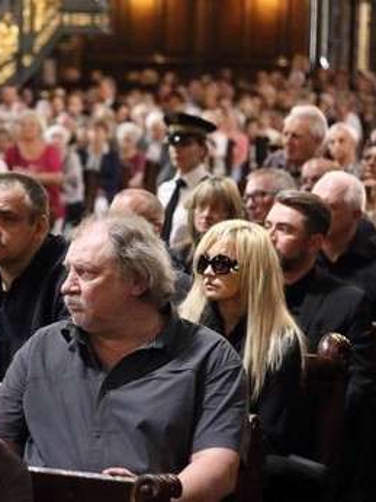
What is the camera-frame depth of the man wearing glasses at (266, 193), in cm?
902.3
